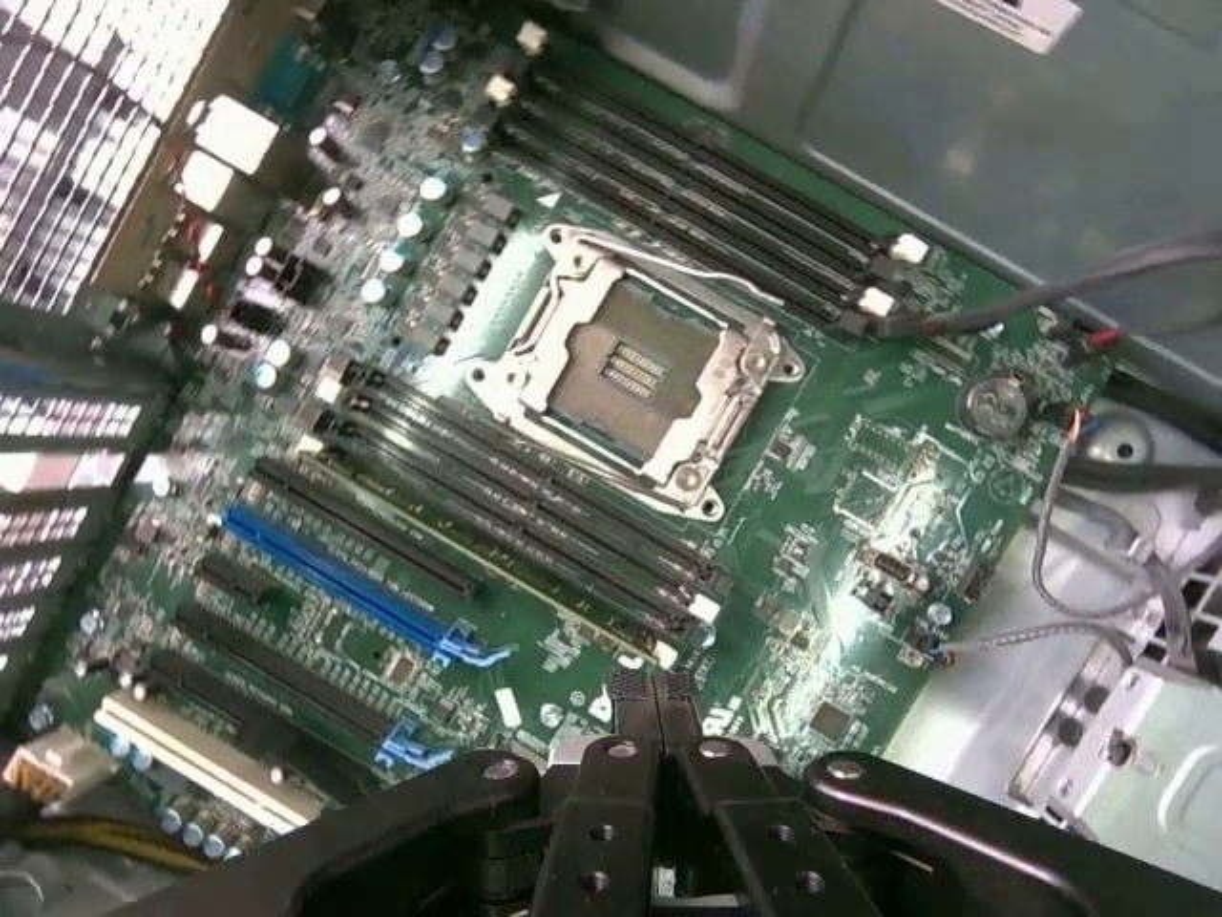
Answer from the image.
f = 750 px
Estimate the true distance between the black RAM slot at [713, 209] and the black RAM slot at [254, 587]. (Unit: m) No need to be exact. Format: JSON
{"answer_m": 0.21}
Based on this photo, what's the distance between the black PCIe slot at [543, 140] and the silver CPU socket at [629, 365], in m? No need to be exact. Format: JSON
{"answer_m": 0.09}
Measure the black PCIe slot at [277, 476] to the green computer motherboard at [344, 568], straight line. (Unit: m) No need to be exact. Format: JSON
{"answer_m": 0.04}
